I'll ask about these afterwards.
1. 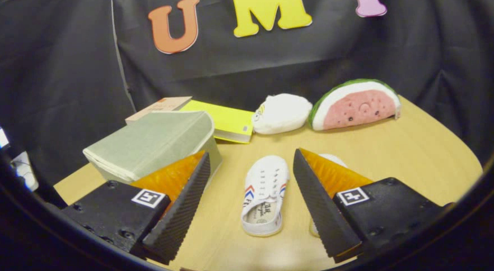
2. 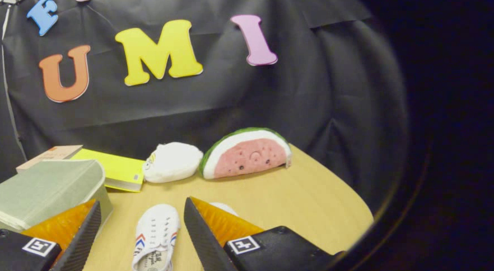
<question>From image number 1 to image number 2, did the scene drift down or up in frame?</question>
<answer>down</answer>
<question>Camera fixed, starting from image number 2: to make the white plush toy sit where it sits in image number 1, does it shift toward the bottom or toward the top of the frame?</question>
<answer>toward the top</answer>
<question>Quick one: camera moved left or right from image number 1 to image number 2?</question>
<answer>right</answer>
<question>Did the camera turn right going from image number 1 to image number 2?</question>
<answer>yes</answer>
